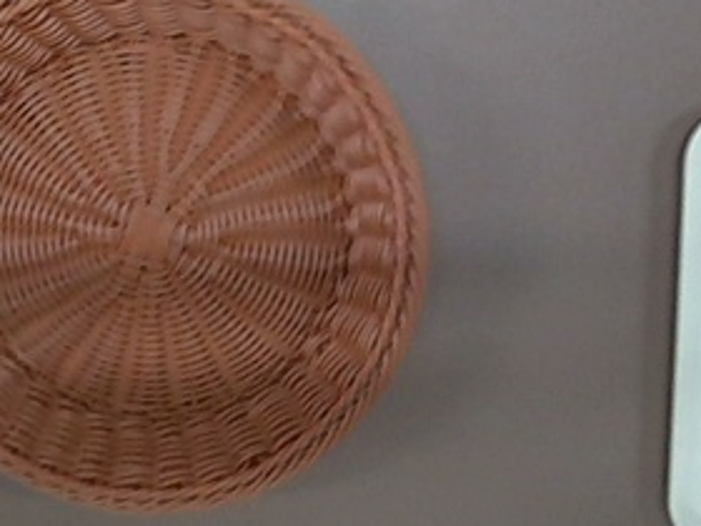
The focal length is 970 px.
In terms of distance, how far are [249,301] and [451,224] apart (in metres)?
0.123

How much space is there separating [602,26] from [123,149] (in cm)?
27.1

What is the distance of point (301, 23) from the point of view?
18.76 inches

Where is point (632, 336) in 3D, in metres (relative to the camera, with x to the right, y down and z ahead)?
(0.161, 0.042, 0.588)

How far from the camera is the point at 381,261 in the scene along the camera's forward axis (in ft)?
1.714

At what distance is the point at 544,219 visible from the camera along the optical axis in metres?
0.569

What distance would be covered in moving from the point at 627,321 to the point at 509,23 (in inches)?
7.26

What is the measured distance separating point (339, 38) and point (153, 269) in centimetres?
16.5

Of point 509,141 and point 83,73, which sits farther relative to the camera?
point 509,141

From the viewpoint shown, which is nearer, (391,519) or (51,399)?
(51,399)

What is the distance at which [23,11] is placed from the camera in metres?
0.464

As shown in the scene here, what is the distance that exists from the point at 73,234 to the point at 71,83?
3.28 inches

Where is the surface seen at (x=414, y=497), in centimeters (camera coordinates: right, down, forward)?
(3.6, 14.0, 59.5)

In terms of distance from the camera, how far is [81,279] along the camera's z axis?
1.759ft

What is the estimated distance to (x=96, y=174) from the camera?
1.721 feet

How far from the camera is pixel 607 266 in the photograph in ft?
1.896

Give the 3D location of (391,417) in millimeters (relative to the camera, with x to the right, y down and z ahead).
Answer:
(23, 91, 584)

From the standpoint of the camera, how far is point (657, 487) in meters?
0.607

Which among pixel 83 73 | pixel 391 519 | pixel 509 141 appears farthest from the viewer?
pixel 391 519

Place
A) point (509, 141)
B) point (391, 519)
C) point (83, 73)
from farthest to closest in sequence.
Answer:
point (391, 519)
point (509, 141)
point (83, 73)

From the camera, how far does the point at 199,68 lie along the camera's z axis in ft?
1.706

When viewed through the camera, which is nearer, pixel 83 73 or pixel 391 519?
pixel 83 73

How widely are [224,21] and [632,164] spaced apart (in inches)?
9.57
